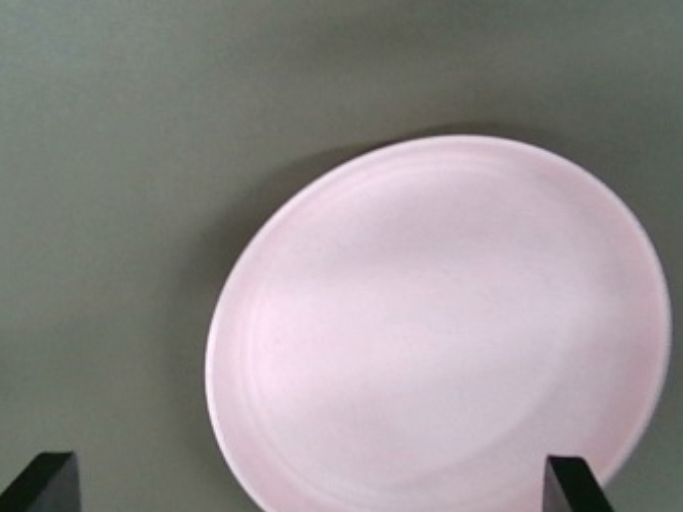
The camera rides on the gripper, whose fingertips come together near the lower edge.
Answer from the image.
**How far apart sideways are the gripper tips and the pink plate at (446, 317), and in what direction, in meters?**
right: 0.05m

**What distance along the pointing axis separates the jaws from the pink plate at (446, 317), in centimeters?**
19cm

